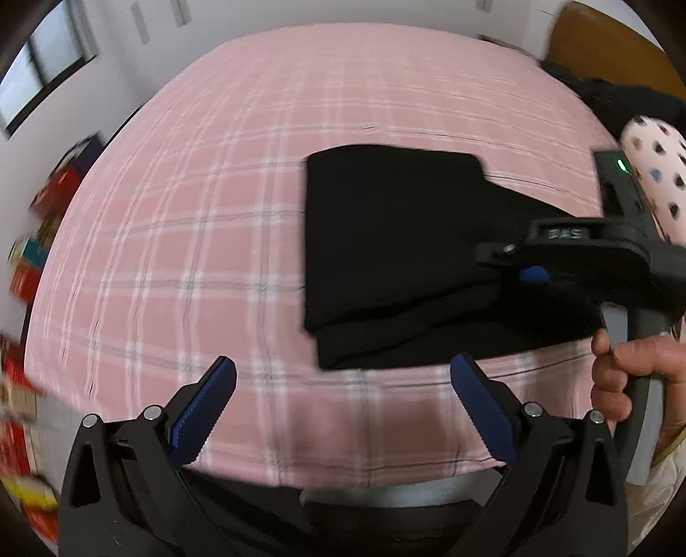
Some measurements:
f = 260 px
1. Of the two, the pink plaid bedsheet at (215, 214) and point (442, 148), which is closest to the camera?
pink plaid bedsheet at (215, 214)
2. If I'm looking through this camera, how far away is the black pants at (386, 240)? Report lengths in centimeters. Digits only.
26.1
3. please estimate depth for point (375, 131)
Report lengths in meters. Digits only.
0.349
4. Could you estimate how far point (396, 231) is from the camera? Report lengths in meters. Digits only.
0.266
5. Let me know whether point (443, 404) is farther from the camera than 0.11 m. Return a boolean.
True
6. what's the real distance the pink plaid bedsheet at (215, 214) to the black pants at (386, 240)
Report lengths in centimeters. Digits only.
20.4
